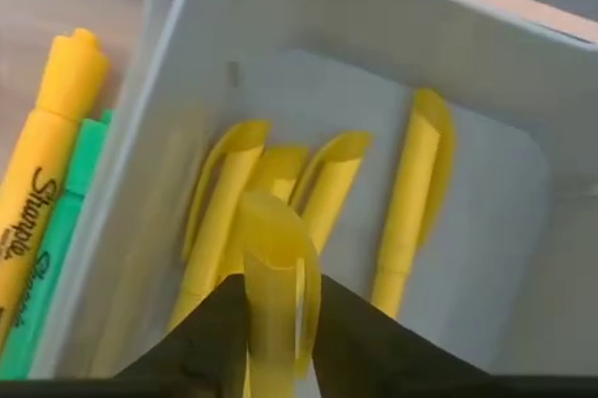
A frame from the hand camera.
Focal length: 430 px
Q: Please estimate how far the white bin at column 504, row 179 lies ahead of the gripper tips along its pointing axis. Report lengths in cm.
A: 4.8cm
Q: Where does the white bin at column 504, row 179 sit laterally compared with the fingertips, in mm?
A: 83mm right
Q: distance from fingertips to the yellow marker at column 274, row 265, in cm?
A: 1.6cm
